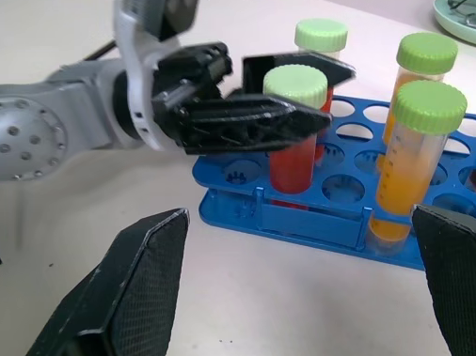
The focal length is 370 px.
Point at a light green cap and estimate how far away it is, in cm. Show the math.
Pixel: (317, 34)
Opposite edges: (295, 35), (347, 35)
Apparent span = 347 - 295 = 52 px
Actual span ~ 3.2 cm
Distance = focal length * actual span / apparent span = 370 * 3.2 / 52 = 22.8 cm
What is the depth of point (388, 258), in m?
0.235
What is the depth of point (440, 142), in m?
0.180
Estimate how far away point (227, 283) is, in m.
0.234
